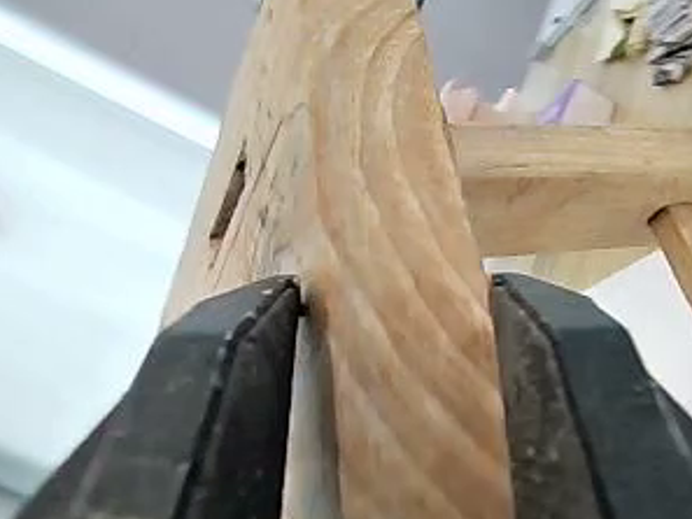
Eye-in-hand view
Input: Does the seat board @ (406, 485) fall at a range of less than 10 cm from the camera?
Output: Yep.
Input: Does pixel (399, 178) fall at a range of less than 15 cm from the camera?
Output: Yep.
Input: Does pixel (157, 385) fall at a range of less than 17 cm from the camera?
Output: Yep.
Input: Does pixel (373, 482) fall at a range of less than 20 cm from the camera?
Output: Yep.
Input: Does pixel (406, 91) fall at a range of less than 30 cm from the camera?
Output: Yep.
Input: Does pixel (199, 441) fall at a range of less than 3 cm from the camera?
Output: Nope.
